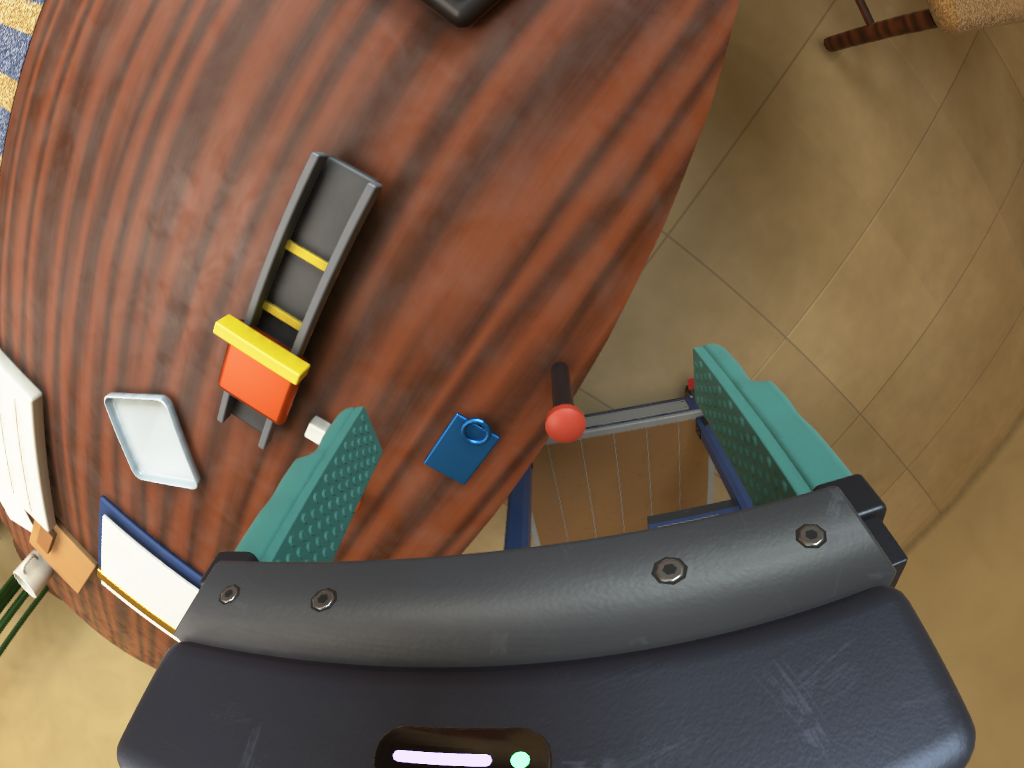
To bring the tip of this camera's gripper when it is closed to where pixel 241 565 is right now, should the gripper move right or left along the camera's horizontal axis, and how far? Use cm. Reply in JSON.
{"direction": "left", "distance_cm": 5.5}

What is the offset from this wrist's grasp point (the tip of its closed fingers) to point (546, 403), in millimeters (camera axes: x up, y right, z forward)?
(-11, 26, 269)

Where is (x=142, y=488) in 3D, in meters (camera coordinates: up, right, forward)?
(-0.150, -0.532, 0.510)

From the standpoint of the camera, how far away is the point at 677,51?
0.900 feet

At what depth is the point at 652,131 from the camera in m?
0.306

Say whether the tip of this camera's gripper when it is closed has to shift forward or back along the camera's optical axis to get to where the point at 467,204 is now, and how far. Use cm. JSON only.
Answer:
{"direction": "forward", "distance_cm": 18.6}

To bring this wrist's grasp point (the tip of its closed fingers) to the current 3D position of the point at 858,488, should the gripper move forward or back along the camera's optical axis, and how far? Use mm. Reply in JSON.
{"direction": "back", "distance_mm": 84}

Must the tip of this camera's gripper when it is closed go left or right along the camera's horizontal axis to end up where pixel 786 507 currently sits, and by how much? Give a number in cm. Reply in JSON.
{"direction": "right", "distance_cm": 3.5}

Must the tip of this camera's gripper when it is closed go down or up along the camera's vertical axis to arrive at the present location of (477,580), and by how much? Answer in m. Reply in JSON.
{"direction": "down", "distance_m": 0.021}

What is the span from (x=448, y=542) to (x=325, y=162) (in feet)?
1.344

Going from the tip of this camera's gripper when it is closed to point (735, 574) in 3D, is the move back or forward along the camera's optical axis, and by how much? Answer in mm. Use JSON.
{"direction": "back", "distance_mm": 102}

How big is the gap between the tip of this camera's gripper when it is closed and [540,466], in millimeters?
1099

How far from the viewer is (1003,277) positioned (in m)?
1.005

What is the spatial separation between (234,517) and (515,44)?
604mm

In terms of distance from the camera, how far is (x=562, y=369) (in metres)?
0.380

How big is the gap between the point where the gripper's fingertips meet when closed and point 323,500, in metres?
0.071

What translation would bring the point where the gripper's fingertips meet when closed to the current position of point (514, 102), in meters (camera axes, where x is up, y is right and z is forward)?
(0.215, -0.003, 0.149)

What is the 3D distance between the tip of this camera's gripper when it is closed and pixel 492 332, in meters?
0.239

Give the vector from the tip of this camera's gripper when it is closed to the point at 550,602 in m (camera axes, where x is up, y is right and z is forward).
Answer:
(-0.022, 0.000, -0.098)

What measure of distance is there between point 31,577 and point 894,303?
2.551 m
